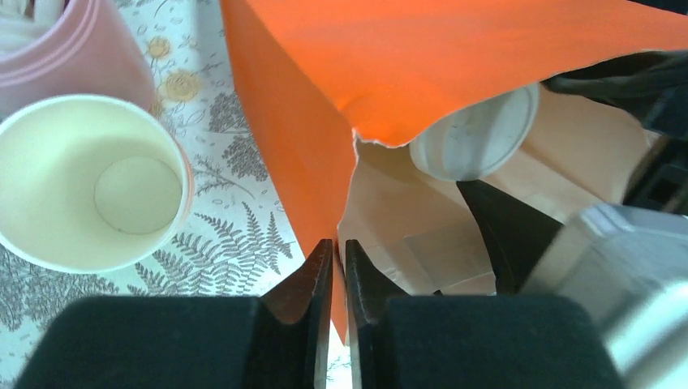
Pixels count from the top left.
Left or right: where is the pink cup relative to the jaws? Left
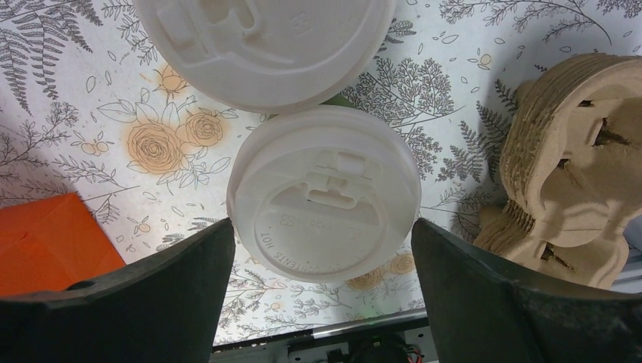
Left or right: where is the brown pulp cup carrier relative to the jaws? Right
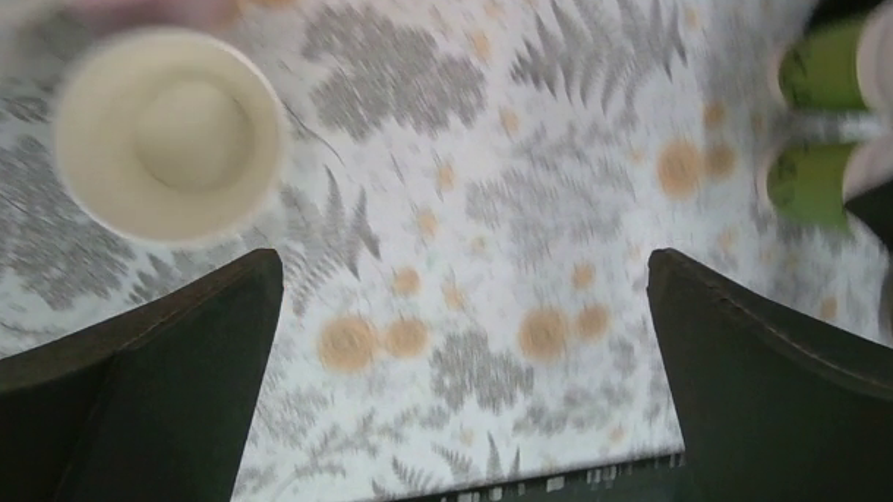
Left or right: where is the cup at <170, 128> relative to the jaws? Left
